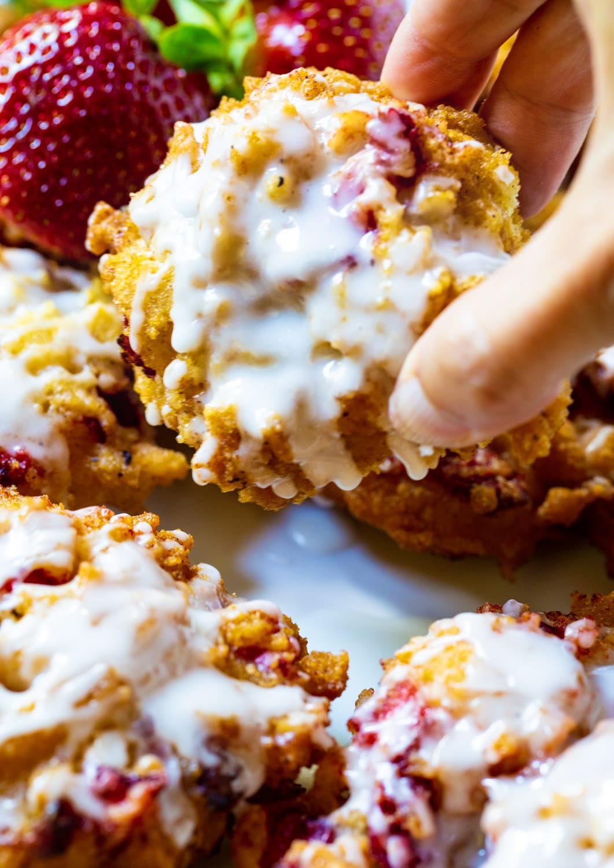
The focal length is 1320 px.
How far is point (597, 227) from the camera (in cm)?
18.5
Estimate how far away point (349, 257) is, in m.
0.219
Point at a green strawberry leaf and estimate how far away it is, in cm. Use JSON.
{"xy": [191, 46], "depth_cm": 31.2}
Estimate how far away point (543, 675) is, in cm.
21.1
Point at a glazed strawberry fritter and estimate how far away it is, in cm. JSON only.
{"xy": [304, 278], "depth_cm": 22.2}
